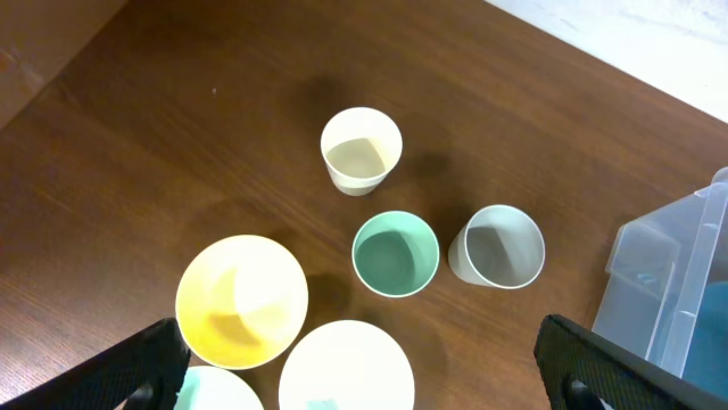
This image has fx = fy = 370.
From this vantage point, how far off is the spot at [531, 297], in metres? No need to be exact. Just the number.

0.41

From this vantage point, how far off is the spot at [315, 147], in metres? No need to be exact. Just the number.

0.44

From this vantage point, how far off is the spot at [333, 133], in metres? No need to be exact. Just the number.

0.37

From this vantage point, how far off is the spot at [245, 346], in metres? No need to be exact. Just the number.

0.36

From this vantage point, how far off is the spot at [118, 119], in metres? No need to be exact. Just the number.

0.43

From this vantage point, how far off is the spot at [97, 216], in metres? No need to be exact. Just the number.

0.40

